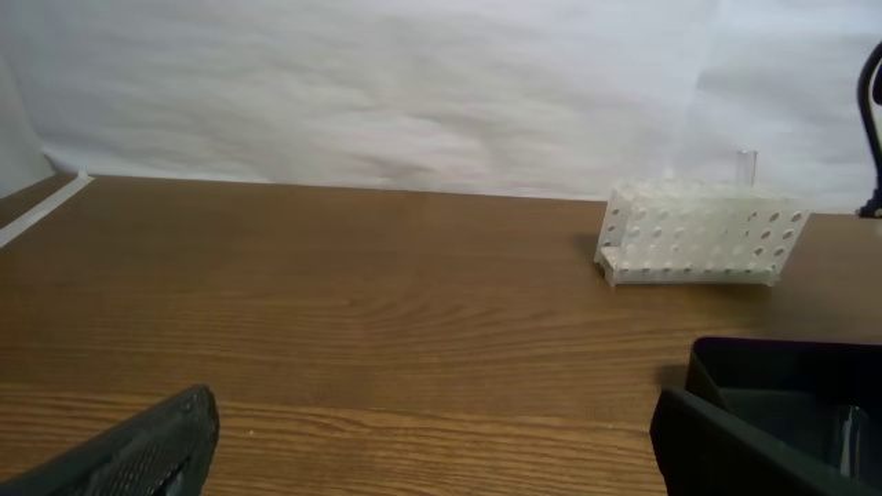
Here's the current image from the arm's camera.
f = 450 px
> Could you tell me whether the rack would fit into a gap 0.064 m wide?
No.
> Depth reading at the black tray? Report lengths in meters. Roughly is fine.
0.33
> How far does the camera sit from the rack? Report lengths in meters. Roughly is fine.
0.44
